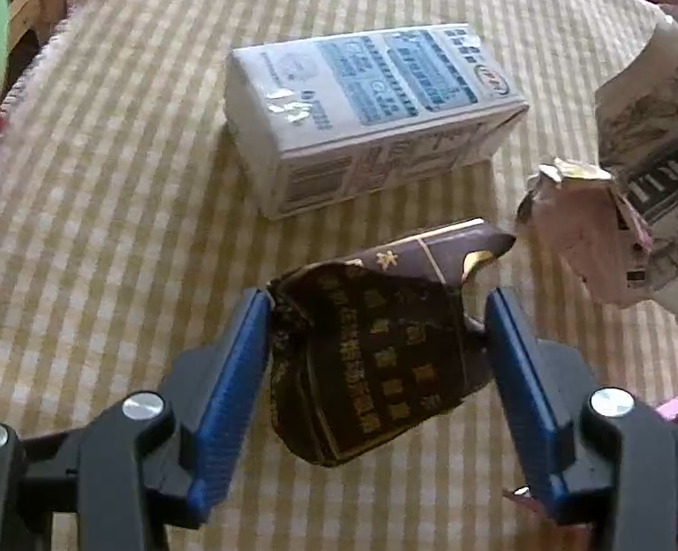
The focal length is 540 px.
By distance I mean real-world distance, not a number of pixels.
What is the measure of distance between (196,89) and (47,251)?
9.1 centimetres

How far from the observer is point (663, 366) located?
8.17 inches

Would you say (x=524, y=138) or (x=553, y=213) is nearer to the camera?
(x=553, y=213)

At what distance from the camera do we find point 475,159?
22.2 cm

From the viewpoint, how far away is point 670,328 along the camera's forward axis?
217 millimetres

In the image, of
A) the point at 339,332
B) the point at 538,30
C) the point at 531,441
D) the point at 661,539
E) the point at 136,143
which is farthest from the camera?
the point at 538,30

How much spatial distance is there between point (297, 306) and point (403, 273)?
23mm

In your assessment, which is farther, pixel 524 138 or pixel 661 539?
pixel 524 138

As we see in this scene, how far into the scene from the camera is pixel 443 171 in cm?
21.8

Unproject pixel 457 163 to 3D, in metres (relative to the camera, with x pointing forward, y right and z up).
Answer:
(0.218, 0.049, 0.046)

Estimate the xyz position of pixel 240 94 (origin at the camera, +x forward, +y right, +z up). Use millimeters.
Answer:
(176, -34, 61)

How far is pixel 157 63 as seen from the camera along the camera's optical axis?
0.21 m

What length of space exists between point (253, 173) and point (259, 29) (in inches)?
3.53

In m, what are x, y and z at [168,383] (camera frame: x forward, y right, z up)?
(0.089, -0.029, -0.019)

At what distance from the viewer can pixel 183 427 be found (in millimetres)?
79

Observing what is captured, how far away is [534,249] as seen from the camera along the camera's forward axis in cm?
21.7

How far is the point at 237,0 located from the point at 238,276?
0.471 ft

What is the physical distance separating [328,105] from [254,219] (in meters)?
0.05

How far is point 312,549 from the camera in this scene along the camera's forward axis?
6.03 inches

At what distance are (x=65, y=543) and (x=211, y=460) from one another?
100 millimetres

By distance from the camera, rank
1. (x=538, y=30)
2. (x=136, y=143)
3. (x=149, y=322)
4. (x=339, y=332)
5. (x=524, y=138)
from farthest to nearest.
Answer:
(x=538, y=30), (x=524, y=138), (x=136, y=143), (x=149, y=322), (x=339, y=332)

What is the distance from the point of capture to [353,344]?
0.357 feet

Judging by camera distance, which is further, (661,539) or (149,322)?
(149,322)
